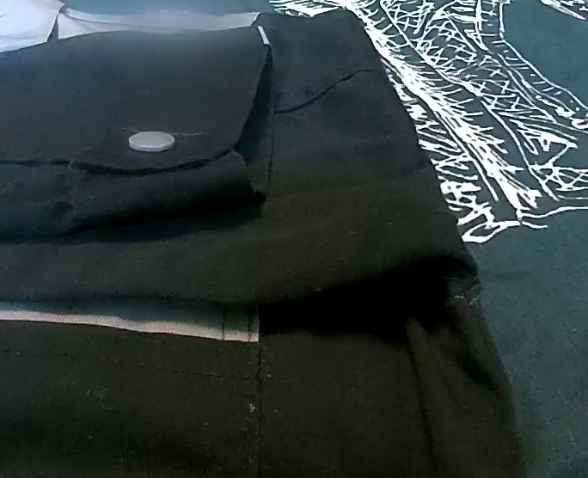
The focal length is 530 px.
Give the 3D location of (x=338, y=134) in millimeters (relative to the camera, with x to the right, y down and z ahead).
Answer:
(19, -42, 212)

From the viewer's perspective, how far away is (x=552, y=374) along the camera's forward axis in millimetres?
140

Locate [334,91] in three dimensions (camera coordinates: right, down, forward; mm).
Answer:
(21, -67, 239)

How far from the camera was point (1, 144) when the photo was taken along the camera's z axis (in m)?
0.19

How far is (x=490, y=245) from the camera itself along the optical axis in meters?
0.18

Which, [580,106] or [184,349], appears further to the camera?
[580,106]

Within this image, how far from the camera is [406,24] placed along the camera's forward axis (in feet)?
1.08

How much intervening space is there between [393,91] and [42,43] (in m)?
0.20

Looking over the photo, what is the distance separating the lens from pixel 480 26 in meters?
0.32

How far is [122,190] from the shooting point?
17.0 centimetres

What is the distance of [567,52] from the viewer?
0.29 meters

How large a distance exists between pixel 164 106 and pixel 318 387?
141mm

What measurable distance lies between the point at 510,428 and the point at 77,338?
0.378 ft

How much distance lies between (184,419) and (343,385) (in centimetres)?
4.0

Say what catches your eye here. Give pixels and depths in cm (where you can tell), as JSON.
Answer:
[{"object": "navy band", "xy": [22, 199]}, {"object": "dark navy work jacket", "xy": [92, 442], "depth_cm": 10.8}, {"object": "grey button", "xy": [150, 141], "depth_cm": 19.5}]

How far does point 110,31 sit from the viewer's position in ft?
0.95

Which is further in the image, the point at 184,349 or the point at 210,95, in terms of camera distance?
the point at 210,95

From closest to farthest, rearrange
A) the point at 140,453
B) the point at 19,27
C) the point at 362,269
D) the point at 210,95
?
the point at 140,453
the point at 362,269
the point at 210,95
the point at 19,27
